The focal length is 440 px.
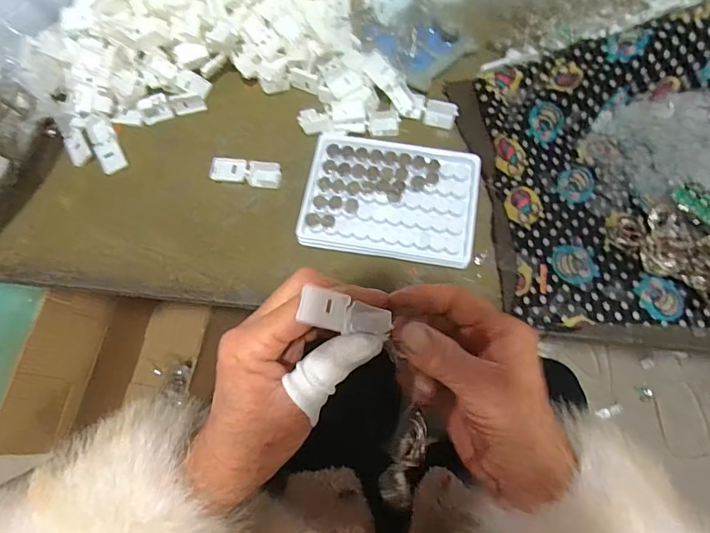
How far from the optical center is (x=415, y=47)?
15.68 inches

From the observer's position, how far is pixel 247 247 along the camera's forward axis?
350mm

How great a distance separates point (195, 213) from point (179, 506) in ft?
0.71

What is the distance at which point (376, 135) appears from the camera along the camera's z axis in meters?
0.38

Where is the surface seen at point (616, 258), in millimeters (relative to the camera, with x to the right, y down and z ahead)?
(198, -6, 336)

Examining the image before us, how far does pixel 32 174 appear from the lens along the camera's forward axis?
37.2 centimetres

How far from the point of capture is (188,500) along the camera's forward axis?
22.6 cm

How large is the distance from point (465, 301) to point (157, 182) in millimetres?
271

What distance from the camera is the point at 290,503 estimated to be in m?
0.38

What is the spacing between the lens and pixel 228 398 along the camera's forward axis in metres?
0.23

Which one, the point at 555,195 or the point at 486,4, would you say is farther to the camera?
the point at 486,4

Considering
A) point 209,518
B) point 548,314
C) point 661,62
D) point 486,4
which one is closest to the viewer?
point 209,518

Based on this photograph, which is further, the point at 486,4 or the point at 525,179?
the point at 486,4

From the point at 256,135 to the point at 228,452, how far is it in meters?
0.27

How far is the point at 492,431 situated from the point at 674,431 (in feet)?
3.13

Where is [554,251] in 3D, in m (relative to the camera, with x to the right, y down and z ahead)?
(0.152, -0.011, 0.338)

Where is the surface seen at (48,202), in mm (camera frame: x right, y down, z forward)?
(-251, -52, 362)

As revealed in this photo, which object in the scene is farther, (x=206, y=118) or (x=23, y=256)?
(x=206, y=118)

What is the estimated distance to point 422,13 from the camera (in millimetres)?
411

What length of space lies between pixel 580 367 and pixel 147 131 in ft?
3.27

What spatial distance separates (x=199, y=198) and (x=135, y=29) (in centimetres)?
15.7

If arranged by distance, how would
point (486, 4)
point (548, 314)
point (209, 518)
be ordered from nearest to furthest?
point (209, 518)
point (548, 314)
point (486, 4)

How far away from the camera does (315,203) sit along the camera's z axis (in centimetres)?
34.1
